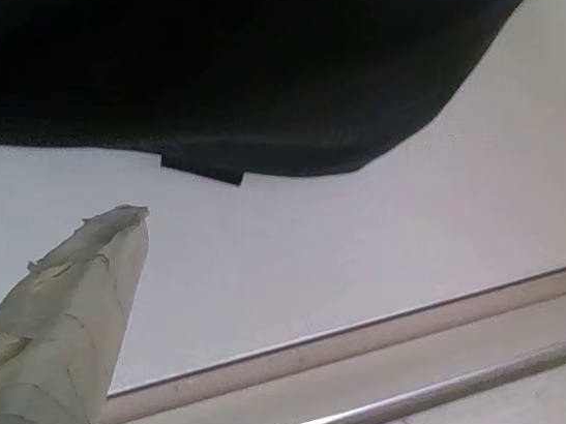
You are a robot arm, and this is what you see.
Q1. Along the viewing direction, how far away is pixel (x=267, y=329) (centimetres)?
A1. 23.5 cm

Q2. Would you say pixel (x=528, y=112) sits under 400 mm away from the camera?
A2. Yes

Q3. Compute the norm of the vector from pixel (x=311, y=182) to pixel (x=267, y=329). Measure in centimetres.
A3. 5.7 cm

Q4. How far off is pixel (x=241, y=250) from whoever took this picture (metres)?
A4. 0.240 m

